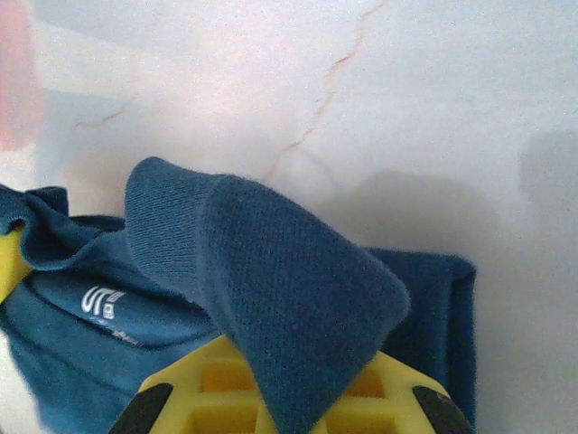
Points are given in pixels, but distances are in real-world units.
The segment joining point (219, 385) and point (265, 128) has a length of 10.7cm.
Point (200, 219) sits 6.4cm from the camera.
The actual distance between point (549, 110) and point (419, 55) is close to 4.0cm.
The distance between the lens and point (265, 128) is 15.1cm.
